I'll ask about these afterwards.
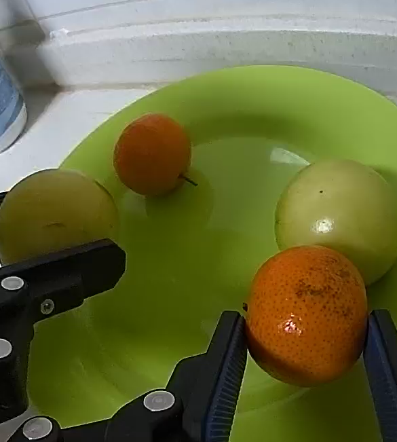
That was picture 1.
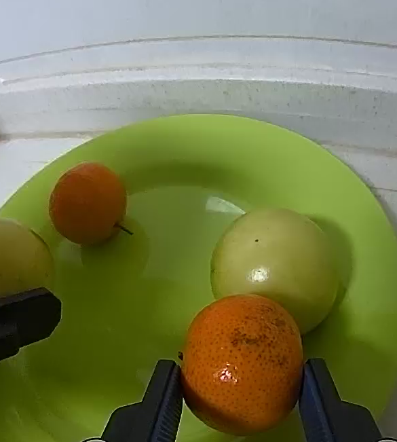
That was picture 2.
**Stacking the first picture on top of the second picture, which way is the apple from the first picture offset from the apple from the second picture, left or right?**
right

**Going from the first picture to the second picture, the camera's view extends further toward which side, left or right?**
right

